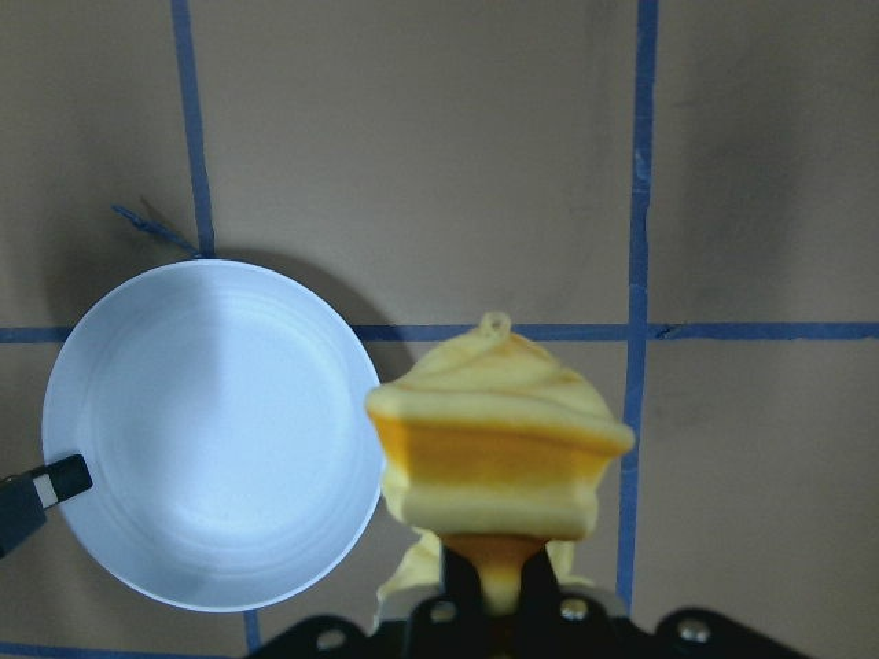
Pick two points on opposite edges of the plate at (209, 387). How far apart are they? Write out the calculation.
Real size ≈ 21.3 cm
Edges: (197, 261), (226, 611)
Size in pixels = √((226 - 197)² + (611 - 261)²) = 351 px
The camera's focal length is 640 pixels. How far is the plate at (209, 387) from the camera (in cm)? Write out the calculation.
Depth = focal length × real size / size in pixels = 640 × 21.3 / 351 = 38.8 cm
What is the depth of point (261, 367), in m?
0.387
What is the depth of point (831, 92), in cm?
31.7
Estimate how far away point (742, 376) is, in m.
0.358
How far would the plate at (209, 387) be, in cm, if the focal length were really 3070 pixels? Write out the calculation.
Depth = focal length × real size / size in pixels = 3070 × 21.3 / 351 = 186.3 cm
